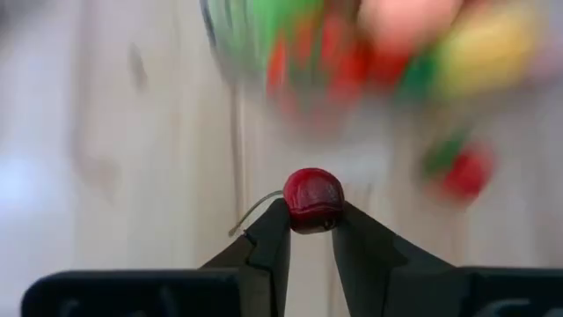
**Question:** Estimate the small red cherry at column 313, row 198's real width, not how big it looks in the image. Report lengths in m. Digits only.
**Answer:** 0.019

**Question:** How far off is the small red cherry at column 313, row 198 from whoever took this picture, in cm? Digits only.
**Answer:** 9.4

